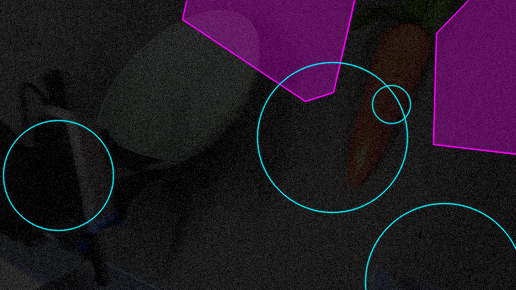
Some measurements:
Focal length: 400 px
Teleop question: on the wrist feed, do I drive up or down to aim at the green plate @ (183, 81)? up
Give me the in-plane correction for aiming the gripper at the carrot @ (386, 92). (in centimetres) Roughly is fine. 12 to the right; 3 up
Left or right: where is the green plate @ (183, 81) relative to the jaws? left
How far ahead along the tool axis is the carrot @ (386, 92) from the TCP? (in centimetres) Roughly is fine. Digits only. 22
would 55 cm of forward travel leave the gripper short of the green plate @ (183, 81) no
